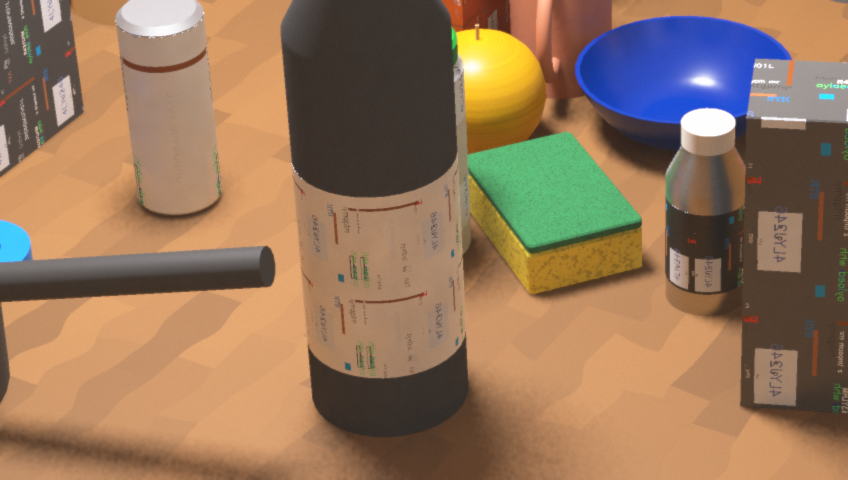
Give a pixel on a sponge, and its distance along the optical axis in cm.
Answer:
(553,213), 157.7 cm

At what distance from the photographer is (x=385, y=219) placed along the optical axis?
4.541 ft

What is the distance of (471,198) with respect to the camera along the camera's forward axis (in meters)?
1.64

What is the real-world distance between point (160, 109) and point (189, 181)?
0.179 ft

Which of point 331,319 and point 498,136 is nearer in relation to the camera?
point 331,319

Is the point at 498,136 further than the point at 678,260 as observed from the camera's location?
Yes

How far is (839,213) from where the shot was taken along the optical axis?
1390mm

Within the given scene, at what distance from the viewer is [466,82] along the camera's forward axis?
165.3 cm

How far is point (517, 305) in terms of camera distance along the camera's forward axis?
1.56 metres

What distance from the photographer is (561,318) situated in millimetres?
1548

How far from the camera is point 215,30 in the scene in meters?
1.86

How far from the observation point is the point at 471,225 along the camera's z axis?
1.64 metres

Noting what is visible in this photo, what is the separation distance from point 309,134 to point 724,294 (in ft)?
0.97

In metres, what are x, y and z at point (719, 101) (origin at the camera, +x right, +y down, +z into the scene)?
(0.192, -0.090, 1.738)

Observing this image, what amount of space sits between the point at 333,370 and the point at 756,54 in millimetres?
434

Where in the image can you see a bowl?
(672, 74)

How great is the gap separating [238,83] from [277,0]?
0.12 metres

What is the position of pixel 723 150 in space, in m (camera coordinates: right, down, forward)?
(0.167, -0.050, 1.495)

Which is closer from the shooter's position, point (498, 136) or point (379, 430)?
point (379, 430)
